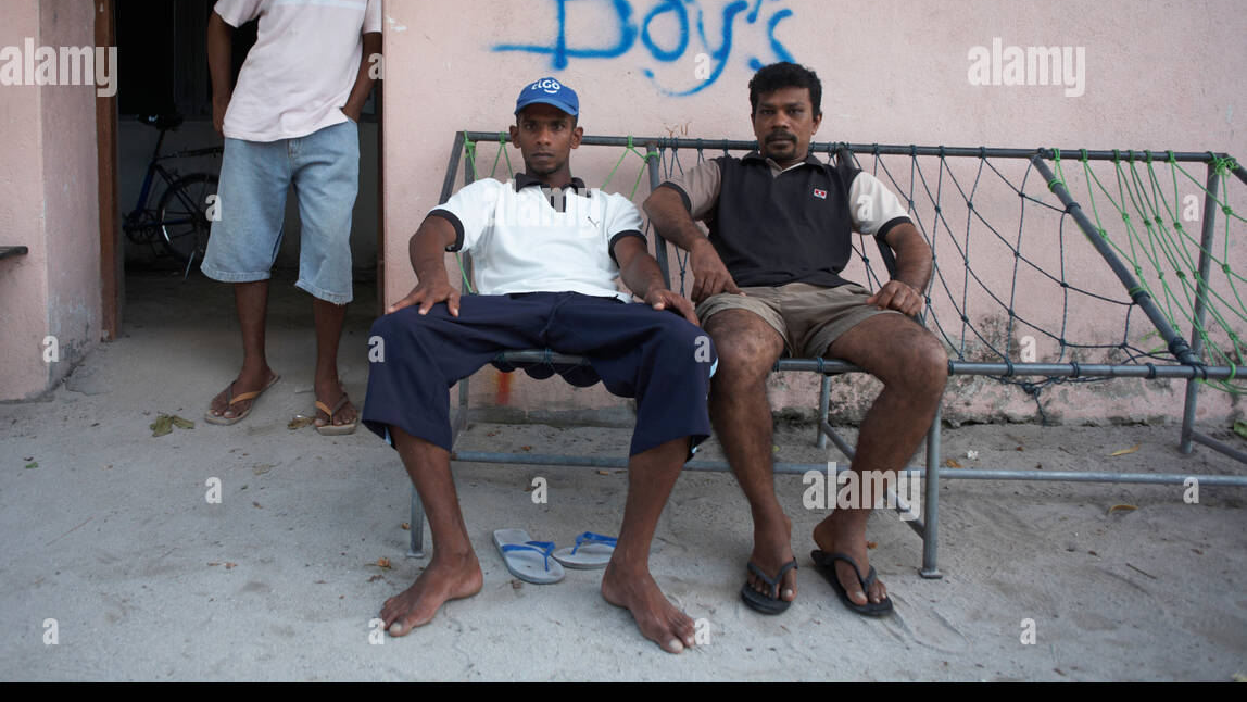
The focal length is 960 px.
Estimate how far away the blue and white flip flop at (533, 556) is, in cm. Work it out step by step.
Edge pixels: (493, 543), (564, 573)
Real size ≈ 19.9 cm
Size in pixels = √((564 − 493)² + (573 − 543)²) = 77 px
Depth = focal length × real size / size in pixels = 960 × 19.9 / 77 = 248.1 cm
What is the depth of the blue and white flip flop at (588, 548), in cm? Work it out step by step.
Edge pixels: (554, 550), (611, 558)
Real size ≈ 15.1 cm
Size in pixels = √((611 − 554)² + (558 − 550)²) = 58 px
Depth = focal length × real size / size in pixels = 960 × 15.1 / 58 = 249.9 cm
